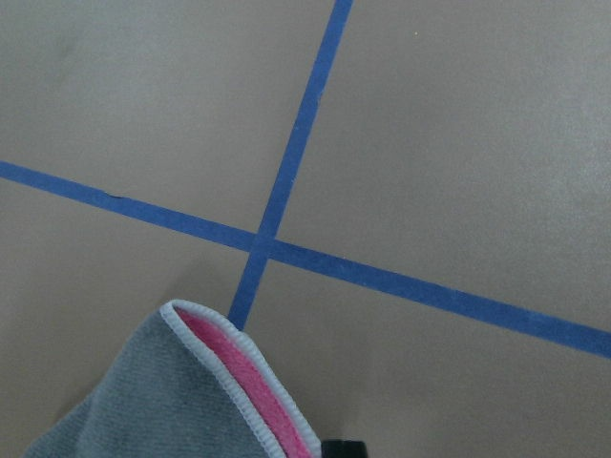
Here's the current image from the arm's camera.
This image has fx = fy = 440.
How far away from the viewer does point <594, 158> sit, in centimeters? 19.4 centimeters
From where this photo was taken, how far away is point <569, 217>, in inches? 7.5 inches
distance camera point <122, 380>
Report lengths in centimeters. 19.8 centimeters
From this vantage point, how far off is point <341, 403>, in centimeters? 19.1 centimeters
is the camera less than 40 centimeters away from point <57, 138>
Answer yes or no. yes
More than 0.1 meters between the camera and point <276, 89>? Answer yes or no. yes
